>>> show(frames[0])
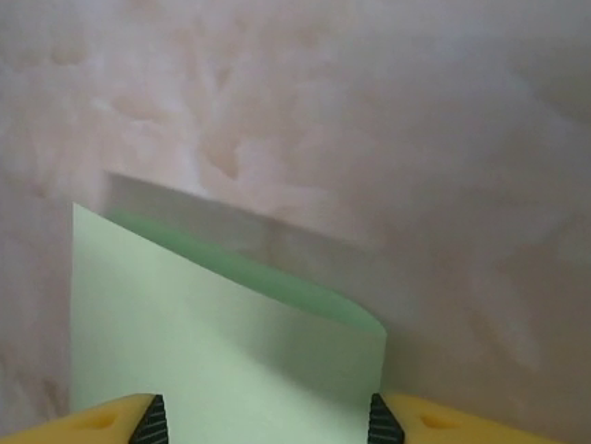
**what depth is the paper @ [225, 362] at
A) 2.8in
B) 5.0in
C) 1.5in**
B) 5.0in

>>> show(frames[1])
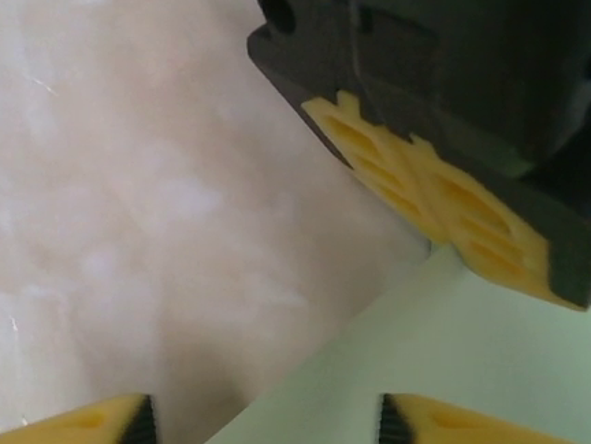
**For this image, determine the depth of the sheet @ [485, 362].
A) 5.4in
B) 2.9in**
A) 5.4in

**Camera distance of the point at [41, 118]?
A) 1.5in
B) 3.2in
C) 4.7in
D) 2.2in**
C) 4.7in

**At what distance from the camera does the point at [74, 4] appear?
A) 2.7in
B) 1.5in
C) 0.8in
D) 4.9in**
D) 4.9in

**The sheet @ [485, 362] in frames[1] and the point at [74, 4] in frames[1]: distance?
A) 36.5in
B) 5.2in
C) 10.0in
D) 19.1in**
B) 5.2in

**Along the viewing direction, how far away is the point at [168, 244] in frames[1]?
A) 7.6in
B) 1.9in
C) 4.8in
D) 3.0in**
C) 4.8in

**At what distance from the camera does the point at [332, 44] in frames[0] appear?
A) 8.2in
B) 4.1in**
B) 4.1in

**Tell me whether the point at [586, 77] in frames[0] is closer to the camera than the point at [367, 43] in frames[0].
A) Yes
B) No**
A) Yes

